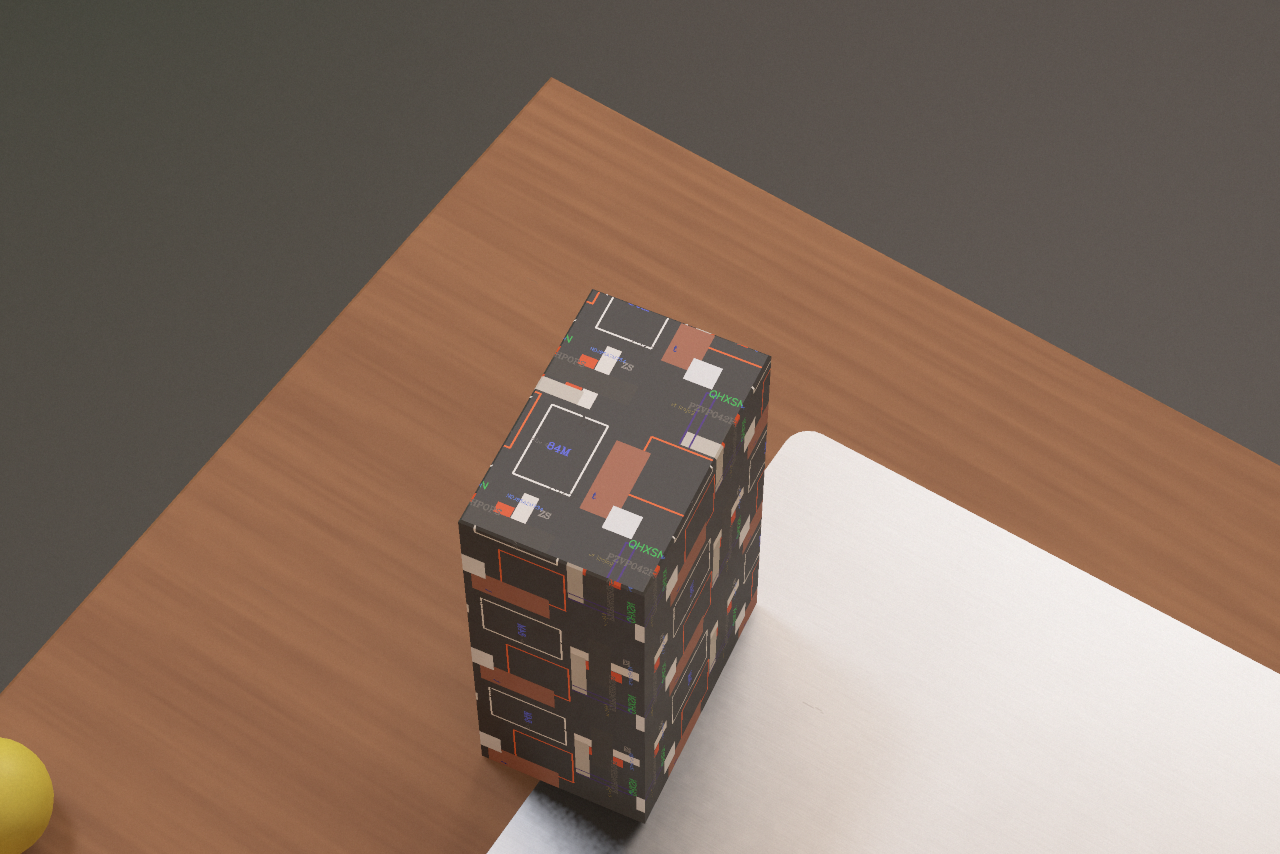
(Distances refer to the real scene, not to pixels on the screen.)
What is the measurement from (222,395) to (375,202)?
0.579ft

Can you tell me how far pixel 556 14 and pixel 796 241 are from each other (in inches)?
36.48

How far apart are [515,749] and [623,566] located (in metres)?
0.150

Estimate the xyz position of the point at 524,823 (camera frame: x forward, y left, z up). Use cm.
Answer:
(106.8, 4.0, -13.9)

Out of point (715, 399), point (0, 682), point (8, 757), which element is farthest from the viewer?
point (0, 682)

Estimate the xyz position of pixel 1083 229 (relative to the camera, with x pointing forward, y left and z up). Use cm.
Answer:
(199.9, -29.0, 12.9)

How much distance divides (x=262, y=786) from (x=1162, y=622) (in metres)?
0.329

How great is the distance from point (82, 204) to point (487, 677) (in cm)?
105.9

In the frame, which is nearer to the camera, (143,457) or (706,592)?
(706,592)

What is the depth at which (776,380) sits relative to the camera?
1170mm

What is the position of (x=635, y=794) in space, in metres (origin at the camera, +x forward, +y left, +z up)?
(1.051, 0.002, -0.126)

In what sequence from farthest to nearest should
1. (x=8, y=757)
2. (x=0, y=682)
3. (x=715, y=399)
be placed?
(x=0, y=682), (x=8, y=757), (x=715, y=399)

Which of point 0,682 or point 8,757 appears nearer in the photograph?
point 8,757

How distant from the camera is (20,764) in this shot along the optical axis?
3.411ft

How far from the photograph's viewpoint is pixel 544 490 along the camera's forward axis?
95.2 cm

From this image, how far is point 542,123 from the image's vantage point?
1238 mm

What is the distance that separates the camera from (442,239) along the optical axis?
120.6 centimetres

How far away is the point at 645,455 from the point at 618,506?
0.021 metres

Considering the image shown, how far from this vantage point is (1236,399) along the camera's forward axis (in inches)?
75.86

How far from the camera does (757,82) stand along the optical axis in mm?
2067

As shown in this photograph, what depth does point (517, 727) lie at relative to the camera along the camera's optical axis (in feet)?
3.443

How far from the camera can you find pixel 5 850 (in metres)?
1.039
